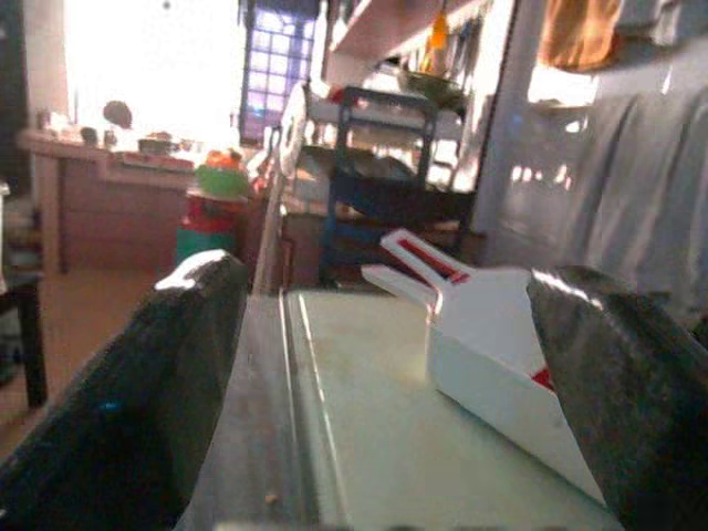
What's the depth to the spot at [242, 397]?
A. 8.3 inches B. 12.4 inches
B. 12.4 inches

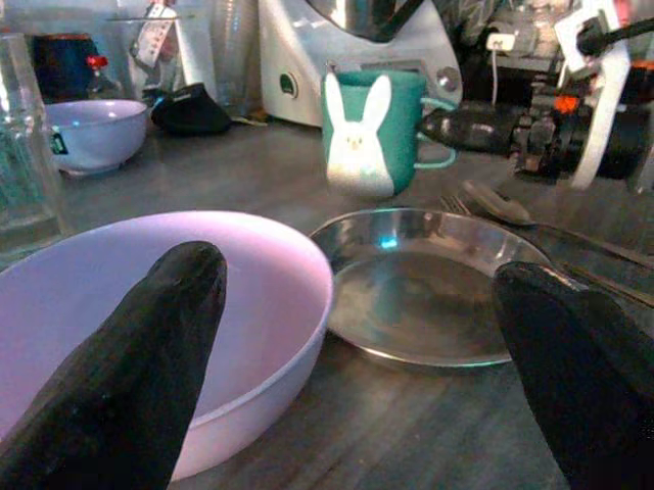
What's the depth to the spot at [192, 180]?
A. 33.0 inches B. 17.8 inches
B. 17.8 inches

